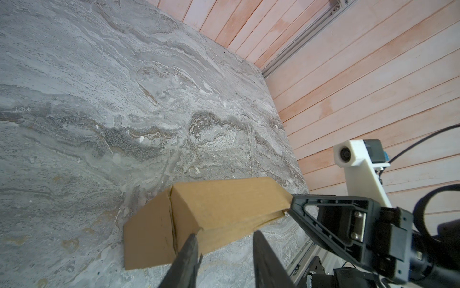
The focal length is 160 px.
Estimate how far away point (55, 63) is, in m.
0.238
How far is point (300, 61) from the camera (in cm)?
74.2
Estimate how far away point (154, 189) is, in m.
0.265
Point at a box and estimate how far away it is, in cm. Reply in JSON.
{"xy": [224, 207], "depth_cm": 13.7}
